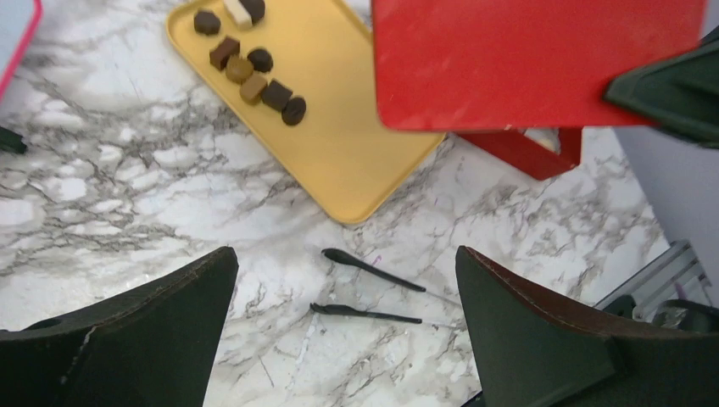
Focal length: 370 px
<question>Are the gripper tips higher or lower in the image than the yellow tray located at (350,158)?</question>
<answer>lower</answer>
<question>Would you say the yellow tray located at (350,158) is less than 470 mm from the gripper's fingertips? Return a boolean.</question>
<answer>true</answer>
